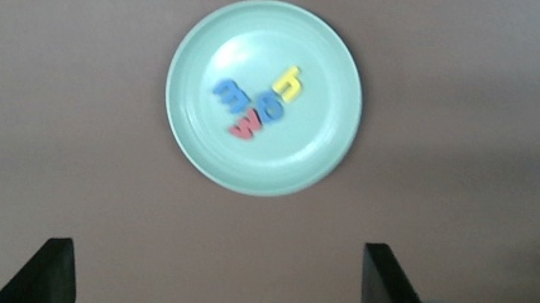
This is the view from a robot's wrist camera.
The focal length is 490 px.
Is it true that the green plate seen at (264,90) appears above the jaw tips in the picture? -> yes
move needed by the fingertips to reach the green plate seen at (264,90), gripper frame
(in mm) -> 25 to the right; 23 up; 359 forward
